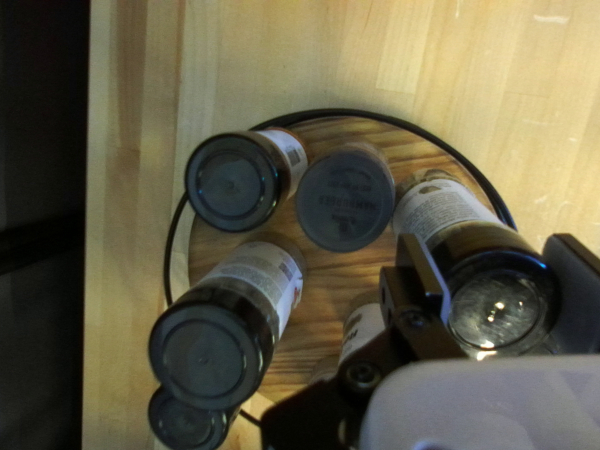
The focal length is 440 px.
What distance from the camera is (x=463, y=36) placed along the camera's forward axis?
285mm

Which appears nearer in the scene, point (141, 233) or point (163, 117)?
point (163, 117)

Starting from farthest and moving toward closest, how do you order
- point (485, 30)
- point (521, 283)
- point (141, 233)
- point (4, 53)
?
1. point (4, 53)
2. point (141, 233)
3. point (485, 30)
4. point (521, 283)

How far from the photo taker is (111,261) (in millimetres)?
367

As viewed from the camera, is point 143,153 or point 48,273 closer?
point 143,153

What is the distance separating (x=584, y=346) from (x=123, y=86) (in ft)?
1.08

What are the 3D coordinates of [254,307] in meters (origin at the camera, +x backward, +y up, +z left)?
(-0.205, -0.039, 0.021)

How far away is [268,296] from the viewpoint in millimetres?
223

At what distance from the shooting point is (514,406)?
71mm

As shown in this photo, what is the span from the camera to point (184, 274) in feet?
1.10

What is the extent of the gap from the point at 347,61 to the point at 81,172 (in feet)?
1.43

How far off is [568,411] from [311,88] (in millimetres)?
272

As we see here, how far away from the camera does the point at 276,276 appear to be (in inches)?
9.72

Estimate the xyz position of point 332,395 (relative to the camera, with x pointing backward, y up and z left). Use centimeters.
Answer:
(-10.0, -3.9, -0.7)

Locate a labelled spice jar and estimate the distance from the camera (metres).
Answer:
(452, 218), 0.170 metres

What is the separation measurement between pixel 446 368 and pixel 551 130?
267 mm

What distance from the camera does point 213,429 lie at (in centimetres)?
22.4

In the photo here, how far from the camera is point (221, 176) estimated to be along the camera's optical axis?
0.19 m
